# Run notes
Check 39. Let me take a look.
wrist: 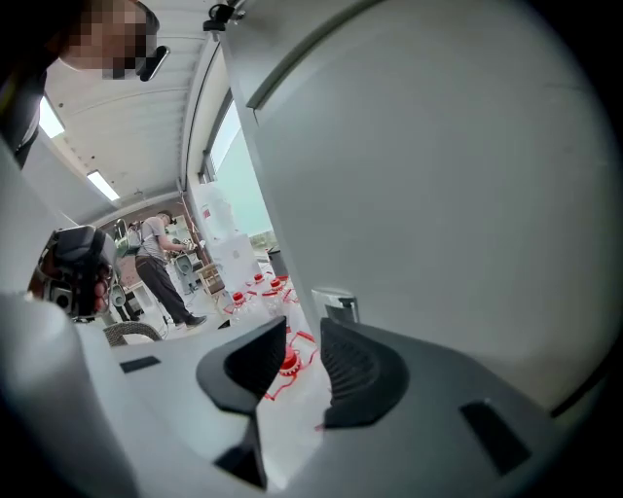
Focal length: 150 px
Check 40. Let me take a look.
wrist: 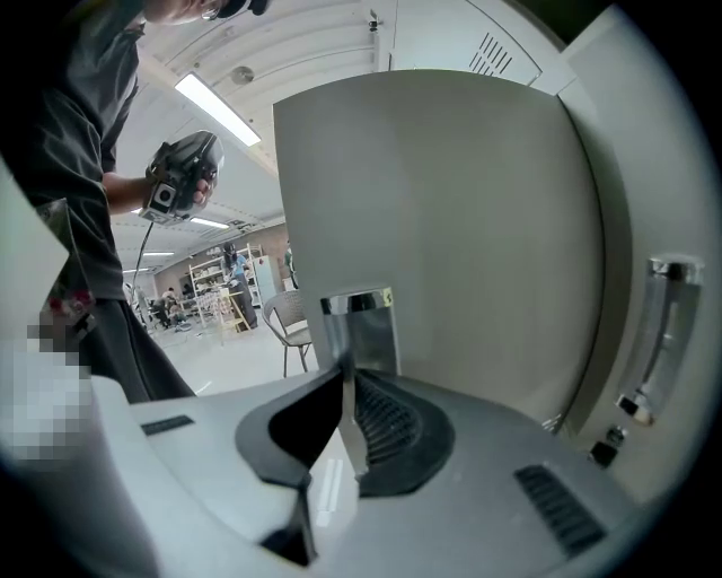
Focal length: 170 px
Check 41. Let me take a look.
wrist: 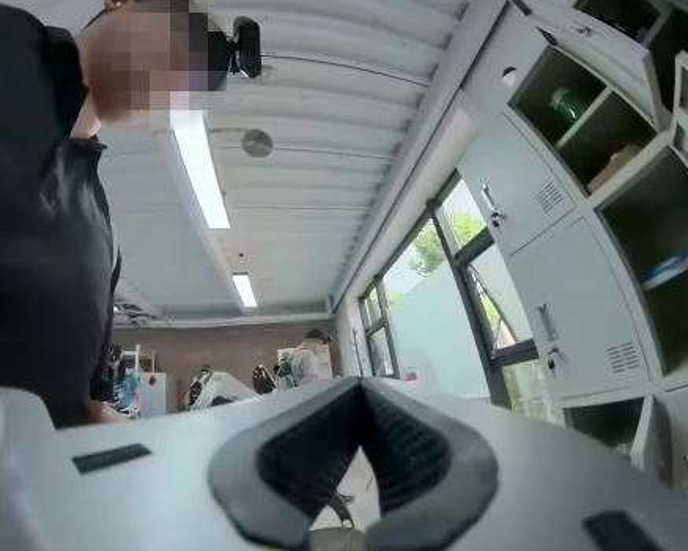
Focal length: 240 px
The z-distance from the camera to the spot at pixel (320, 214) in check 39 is 9.9 centimeters.
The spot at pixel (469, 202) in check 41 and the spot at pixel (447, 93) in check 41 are 88.3 centimeters apart.
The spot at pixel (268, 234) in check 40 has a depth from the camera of 500.9 centimeters.
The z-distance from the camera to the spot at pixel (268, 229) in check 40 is 498.5 centimeters.
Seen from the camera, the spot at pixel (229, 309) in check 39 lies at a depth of 85.9 centimeters.
